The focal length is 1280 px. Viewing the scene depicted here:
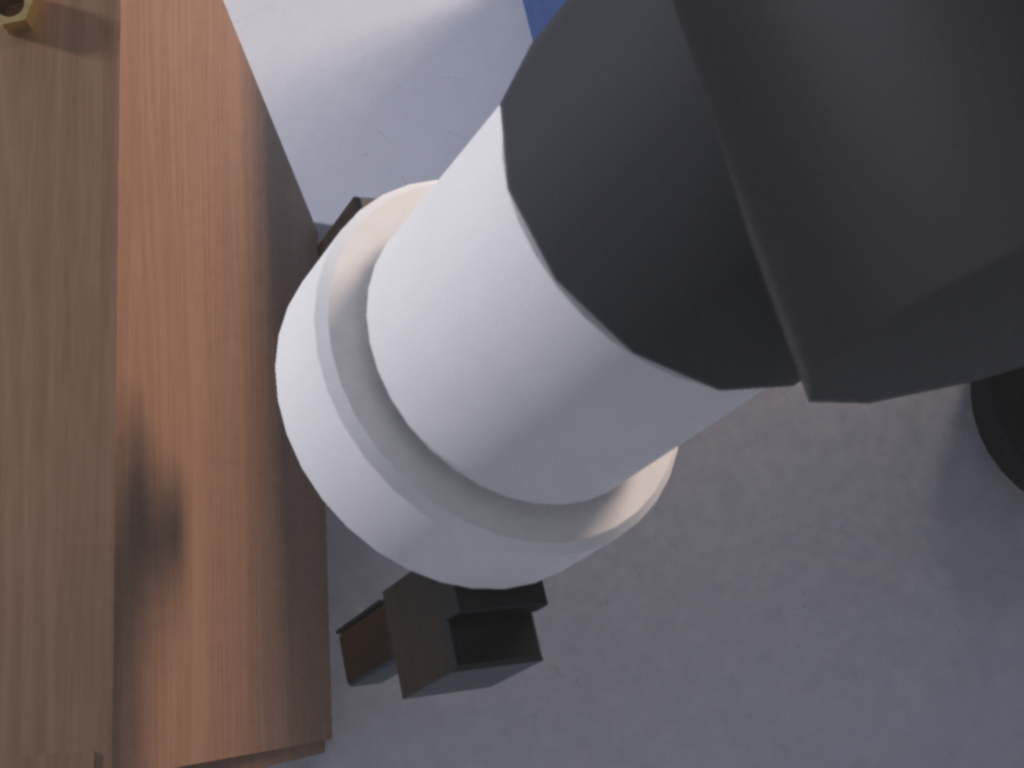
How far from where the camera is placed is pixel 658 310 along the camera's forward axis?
0.592 feet

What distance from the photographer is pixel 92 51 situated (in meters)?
0.305

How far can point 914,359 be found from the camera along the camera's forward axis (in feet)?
0.501

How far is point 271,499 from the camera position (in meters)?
0.471

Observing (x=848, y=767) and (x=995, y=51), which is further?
(x=848, y=767)

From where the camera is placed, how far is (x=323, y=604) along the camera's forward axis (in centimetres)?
58.9

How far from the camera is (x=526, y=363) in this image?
0.667 ft

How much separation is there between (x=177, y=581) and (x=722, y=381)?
18.7 centimetres

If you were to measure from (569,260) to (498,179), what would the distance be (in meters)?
0.022

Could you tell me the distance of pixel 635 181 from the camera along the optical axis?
0.170 metres

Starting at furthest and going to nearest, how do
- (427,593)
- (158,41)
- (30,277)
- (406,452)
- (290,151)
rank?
(290,151) > (158,41) > (30,277) > (427,593) > (406,452)

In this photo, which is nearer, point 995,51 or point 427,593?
point 995,51

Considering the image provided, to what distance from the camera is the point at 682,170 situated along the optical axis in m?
0.164

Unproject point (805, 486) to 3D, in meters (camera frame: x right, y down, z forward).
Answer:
(0.142, 0.049, 0.620)

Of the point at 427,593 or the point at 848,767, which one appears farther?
the point at 848,767

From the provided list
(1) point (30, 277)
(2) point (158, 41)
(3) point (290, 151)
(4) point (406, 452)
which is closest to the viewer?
(4) point (406, 452)

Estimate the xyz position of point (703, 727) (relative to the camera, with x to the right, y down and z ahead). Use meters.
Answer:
(0.088, 0.159, 0.592)

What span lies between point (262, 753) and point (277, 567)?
68mm

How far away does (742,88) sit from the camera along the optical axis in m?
0.141

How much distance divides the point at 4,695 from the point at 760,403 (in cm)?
43.1

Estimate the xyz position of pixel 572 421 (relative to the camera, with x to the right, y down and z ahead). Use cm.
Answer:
(1.0, 0.6, 20.9)

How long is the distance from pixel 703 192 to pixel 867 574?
0.482m

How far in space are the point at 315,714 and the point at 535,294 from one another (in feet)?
1.288
